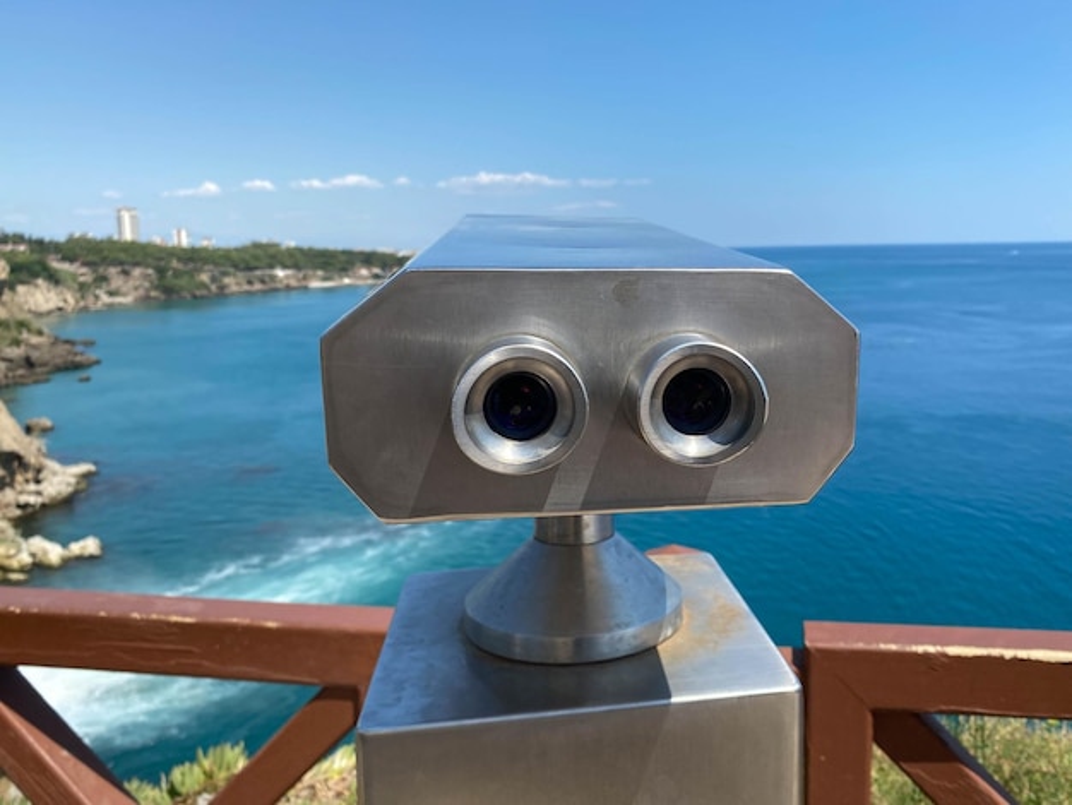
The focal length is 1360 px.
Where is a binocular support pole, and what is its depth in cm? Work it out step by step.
Position in the image: (572, 596)
Edges: (466, 607), (680, 588)
Size in the image = √((680 − 466)² + (607 − 588)²) = 215 px
True size ≈ 11.4 cm
Distance = focal length × true size ÷ size in the image = 1360 × 11.4 ÷ 215 = 72.1 cm
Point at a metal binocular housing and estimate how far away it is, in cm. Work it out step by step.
Position in the image: (584, 375)
Edges: (327, 381), (851, 370)
Size in the image = √((851 − 327)² + (381 − 370)²) = 524 px
True size ≈ 24.2 cm
Distance = focal length × true size ÷ size in the image = 1360 × 24.2 ÷ 524 = 62.8 cm
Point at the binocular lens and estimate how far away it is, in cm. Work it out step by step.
Position in the image: (521, 406)
Edges: (485, 410), (557, 403)
Size in the image = √((557 − 485)² + (410 − 403)²) = 72 px
True size ≈ 3.4 cm
Distance = focal length × true size ÷ size in the image = 1360 × 3.4 ÷ 72 = 64.2 cm
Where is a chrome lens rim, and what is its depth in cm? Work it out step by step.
Position in the image: (506, 446)
Edges: (478, 463), (559, 351)
Size in the image = √((559 − 478)² + (463 − 351)²) = 138 px
True size ≈ 6.2 cm
Distance = focal length × true size ÷ size in the image = 1360 × 6.2 ÷ 138 = 61.1 cm
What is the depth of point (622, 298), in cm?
62.0
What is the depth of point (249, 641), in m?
0.990
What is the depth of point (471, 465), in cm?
62.6
